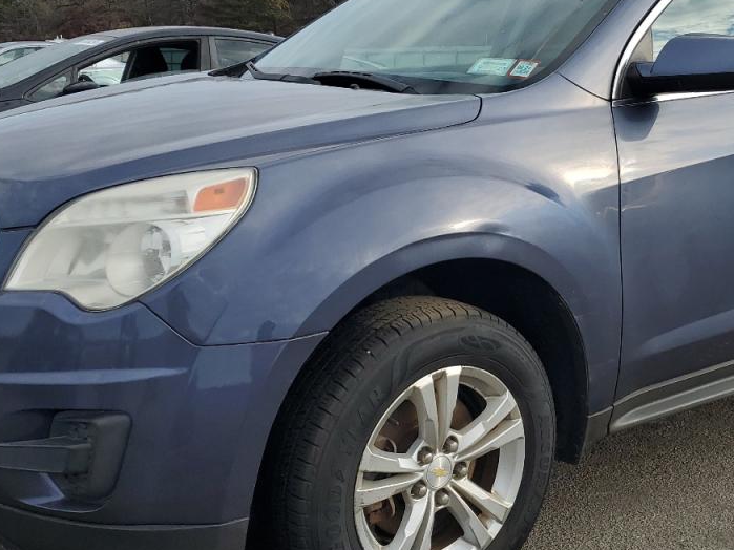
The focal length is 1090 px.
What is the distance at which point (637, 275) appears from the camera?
283 cm

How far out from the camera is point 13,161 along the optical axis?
100 inches

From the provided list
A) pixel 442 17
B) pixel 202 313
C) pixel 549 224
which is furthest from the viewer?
pixel 442 17

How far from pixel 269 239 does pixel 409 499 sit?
0.72m

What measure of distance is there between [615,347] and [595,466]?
87cm

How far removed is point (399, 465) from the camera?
8.17ft

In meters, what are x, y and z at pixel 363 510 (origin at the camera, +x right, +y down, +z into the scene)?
(0.00, 0.53, 2.49)

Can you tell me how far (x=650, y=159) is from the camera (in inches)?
112

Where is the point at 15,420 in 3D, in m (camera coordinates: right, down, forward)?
(-0.70, 0.29, 2.26)

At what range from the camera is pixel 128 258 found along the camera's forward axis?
2259mm

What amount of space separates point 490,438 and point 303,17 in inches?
2711

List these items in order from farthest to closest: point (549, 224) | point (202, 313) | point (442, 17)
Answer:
point (442, 17)
point (549, 224)
point (202, 313)

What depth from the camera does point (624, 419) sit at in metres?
2.97

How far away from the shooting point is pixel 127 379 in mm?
2194

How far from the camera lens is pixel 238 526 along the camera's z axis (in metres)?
2.32

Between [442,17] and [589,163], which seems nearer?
[589,163]

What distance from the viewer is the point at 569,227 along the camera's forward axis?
8.79ft

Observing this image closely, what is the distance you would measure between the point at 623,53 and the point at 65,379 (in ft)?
5.45

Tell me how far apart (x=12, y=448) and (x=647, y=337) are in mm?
1605

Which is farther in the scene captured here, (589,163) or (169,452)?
(589,163)

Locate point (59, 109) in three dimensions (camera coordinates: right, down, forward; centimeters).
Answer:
(-84, -46, 308)

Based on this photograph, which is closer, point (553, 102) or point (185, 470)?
point (185, 470)

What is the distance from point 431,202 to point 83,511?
98 centimetres
